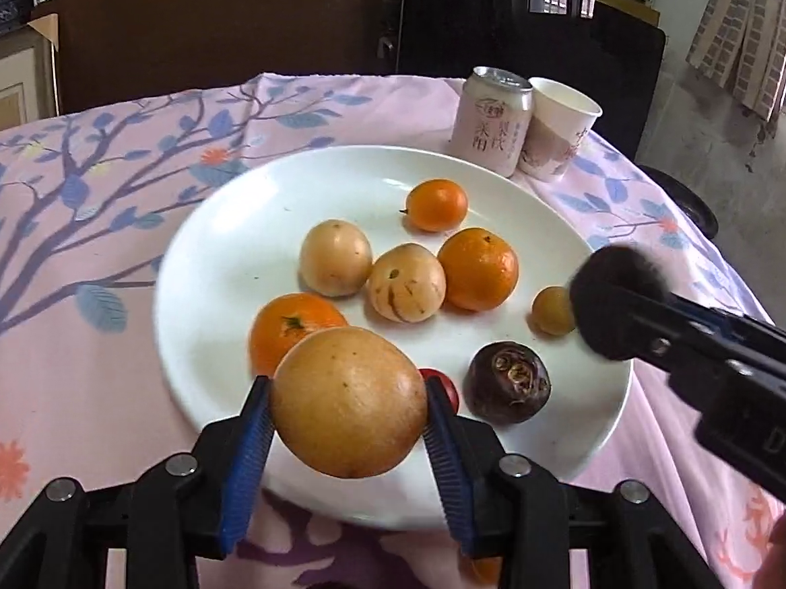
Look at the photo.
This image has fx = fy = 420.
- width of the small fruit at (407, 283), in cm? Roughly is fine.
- 4 centimetres
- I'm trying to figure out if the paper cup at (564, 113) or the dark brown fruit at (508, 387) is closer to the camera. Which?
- The dark brown fruit
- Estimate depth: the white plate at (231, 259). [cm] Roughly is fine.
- 23 centimetres
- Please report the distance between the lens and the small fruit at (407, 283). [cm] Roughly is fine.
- 20 centimetres
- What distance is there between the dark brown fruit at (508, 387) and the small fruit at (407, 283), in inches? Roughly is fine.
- 3 inches
